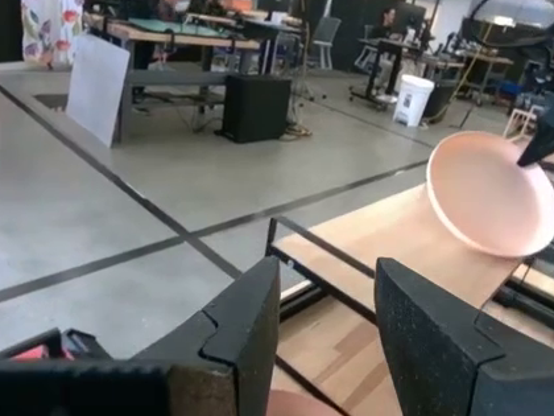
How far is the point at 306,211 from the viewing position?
293.2 cm

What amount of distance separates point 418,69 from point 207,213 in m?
3.99

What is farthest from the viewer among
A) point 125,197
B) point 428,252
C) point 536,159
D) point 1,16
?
point 1,16

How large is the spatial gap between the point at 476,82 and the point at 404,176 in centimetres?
246.5

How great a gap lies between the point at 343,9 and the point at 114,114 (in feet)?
11.32

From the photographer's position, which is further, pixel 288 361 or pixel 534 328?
pixel 534 328

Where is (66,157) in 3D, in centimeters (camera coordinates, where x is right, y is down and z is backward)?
(-145.3, -34.8, -299.7)

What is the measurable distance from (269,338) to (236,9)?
4550 mm

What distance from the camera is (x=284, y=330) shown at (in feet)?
1.81

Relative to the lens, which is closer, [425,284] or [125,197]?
[425,284]

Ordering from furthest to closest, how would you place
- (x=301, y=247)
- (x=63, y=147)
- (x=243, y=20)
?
(x=243, y=20), (x=63, y=147), (x=301, y=247)

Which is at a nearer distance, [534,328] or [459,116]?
[534,328]

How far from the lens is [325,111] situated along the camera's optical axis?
18.105 ft

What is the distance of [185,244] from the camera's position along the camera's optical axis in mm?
2300

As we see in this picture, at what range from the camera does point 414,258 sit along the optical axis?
1.571 ft

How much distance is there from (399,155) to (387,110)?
5.547ft

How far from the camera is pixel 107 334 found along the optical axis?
164.2 centimetres

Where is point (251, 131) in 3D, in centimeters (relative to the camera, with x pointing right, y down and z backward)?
(-23.7, -71.6, -400.6)

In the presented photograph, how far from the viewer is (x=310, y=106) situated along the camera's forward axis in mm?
5594

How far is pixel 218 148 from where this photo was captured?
3.73 m

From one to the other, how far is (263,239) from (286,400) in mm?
2064

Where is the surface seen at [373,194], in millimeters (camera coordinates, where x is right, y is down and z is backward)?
(781, -107, -3410)

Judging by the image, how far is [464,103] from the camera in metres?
5.84
